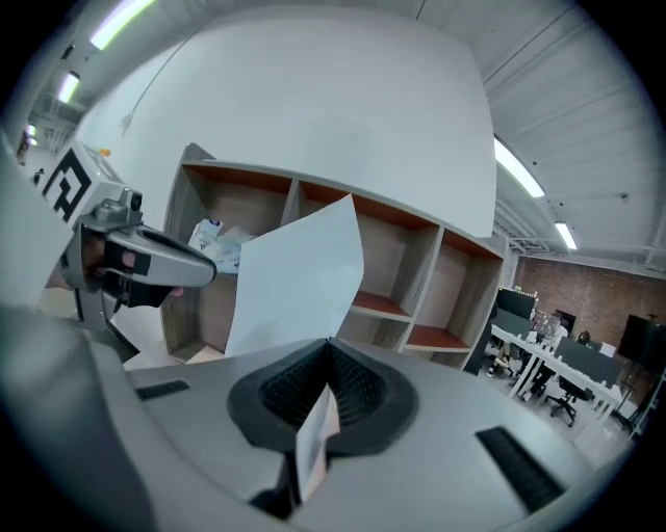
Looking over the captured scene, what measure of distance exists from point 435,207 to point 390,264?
0.224m

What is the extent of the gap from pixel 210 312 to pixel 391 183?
0.687 metres

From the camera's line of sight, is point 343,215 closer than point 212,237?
Yes

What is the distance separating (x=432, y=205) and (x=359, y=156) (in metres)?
0.254

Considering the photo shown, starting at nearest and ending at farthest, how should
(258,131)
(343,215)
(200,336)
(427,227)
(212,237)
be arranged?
(343,215) < (212,237) < (427,227) < (258,131) < (200,336)

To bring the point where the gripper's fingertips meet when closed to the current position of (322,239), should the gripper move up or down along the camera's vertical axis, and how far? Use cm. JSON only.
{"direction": "up", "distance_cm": 7.7}

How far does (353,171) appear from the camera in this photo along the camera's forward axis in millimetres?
390

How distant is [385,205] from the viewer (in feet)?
0.932

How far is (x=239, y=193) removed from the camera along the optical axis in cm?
39.1

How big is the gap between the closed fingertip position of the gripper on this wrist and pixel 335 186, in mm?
255

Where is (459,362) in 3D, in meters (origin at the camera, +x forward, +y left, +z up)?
(0.348, -0.387, -0.298)

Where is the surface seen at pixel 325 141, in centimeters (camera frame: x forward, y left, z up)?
(37.8, 1.6, 34.4)

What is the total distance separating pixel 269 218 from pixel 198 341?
0.512 m

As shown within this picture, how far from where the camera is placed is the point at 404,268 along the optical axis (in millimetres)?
395

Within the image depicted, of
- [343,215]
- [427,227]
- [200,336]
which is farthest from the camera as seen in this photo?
[200,336]

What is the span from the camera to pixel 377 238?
0.415 m

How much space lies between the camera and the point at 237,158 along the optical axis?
1.244 ft

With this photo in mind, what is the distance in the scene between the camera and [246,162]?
0.382 meters

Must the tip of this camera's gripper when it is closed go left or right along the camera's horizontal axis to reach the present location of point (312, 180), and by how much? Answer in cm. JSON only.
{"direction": "left", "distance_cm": 2.6}

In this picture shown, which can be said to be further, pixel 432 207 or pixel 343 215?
pixel 432 207

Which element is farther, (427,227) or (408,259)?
(408,259)

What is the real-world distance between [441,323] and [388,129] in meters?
0.647

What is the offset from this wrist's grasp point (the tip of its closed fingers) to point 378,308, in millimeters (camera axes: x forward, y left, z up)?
(217, -109, -43)

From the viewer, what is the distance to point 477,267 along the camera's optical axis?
386 millimetres

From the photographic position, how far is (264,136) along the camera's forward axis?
0.372 metres

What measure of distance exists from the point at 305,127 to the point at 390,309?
0.544 m

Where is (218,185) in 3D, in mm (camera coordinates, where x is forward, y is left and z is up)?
(383, 338, 235)
